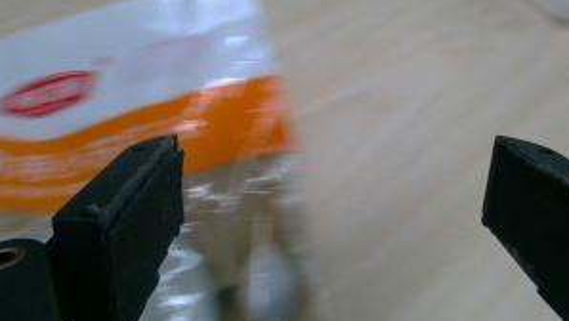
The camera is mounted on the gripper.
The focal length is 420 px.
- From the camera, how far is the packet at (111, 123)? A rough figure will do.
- Approximately 0.19 metres.
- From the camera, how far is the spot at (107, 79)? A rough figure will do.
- Approximately 0.20 metres.
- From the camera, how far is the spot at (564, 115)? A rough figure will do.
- Approximately 0.22 metres.
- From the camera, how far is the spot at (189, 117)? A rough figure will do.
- Approximately 0.18 metres.
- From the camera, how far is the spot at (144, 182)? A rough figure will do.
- Approximately 0.08 metres.
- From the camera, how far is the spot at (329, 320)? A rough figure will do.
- Approximately 0.17 metres.
